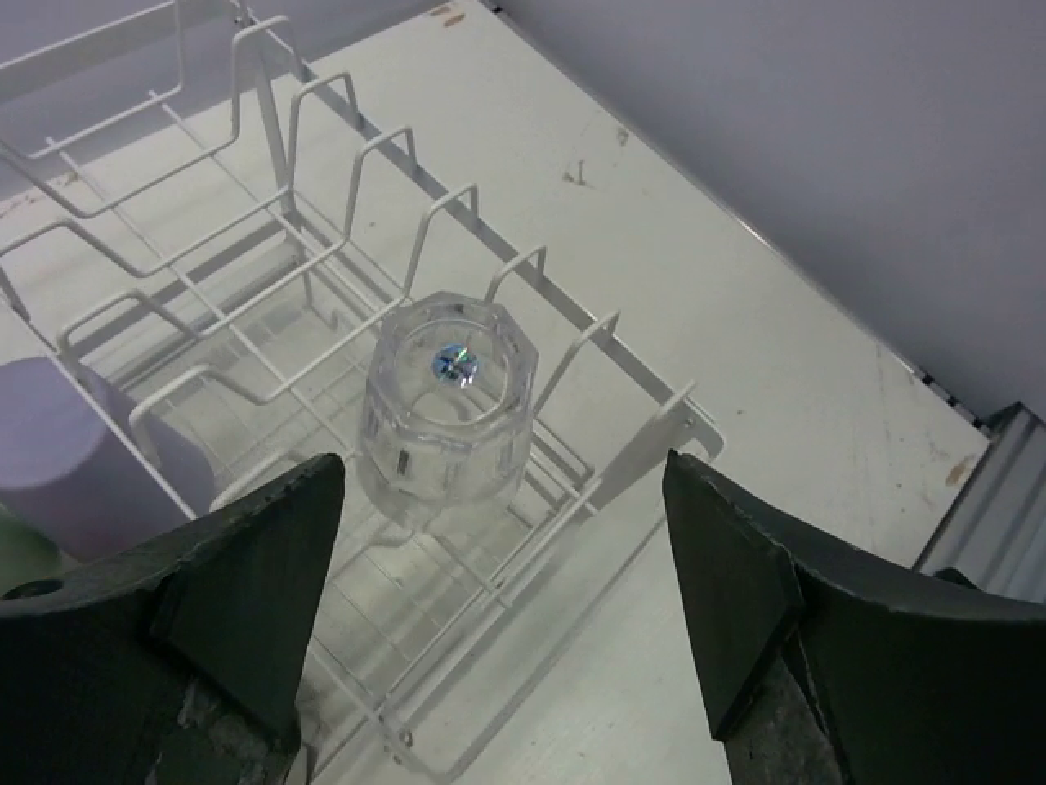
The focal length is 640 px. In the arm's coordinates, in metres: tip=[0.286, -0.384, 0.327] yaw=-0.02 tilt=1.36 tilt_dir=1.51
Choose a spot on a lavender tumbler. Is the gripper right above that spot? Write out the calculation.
Lavender tumbler: at (74, 483)
Where the gripper would land: (431, 665)
Offset right in the picture ≈ -0.160 m
Offset up in the picture ≈ 0.048 m
Picture right, in the arm's axes = (cos(yaw), sin(yaw)) = (cos(-0.02), sin(-0.02)) = (1.000, -0.020)
Picture up, in the arm's axes = (-sin(yaw), cos(yaw)) = (0.020, 1.000)
Move = offset right · picture right + offset up · picture up = -0.160 · (1.000, -0.020) + 0.048 · (0.020, 1.000) = (-0.159, 0.051) m
Target = tip + move = (0.286, -0.384) + (-0.159, 0.051) = (0.127, -0.333) m
Length of the move = √((-0.159)² + 0.051²) = 0.167 m
Lined up (within 0.02 m)? 0.167 ≥ 0.02, so no
